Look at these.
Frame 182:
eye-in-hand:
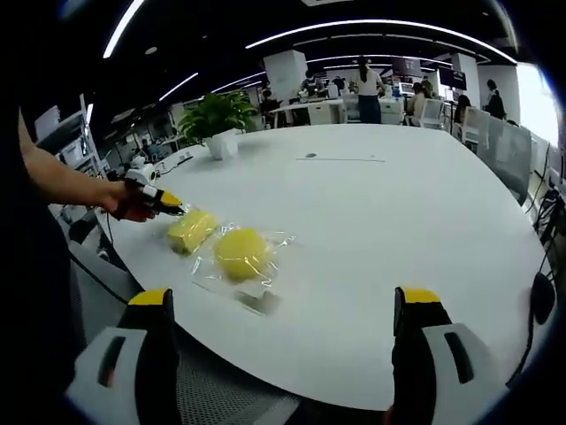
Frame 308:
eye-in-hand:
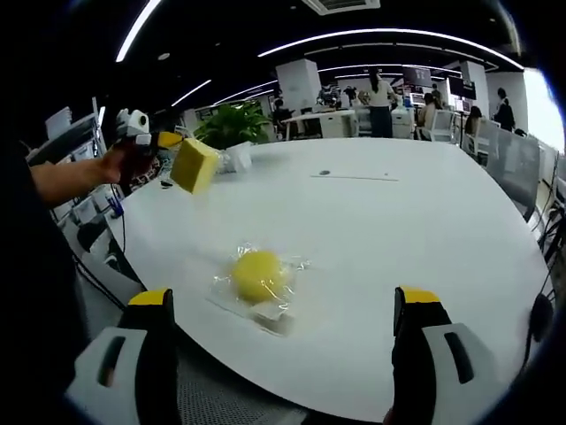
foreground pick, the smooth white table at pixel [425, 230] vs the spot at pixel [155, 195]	the smooth white table at pixel [425, 230]
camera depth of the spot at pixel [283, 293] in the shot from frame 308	26 centimeters
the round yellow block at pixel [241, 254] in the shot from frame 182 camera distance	25 centimeters
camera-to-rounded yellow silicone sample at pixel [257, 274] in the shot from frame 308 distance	26 centimeters
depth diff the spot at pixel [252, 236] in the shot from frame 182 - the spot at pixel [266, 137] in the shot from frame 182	-77 centimeters
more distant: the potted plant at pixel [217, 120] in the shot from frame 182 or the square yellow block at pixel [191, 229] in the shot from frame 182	the potted plant
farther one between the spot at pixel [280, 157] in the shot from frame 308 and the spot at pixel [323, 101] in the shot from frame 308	the spot at pixel [323, 101] in the shot from frame 308
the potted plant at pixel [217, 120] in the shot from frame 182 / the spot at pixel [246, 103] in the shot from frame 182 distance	16 centimeters
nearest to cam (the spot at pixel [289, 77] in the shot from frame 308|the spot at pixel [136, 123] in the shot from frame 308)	the spot at pixel [136, 123] in the shot from frame 308
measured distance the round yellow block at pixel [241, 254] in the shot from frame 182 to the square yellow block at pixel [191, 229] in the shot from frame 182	15 centimeters
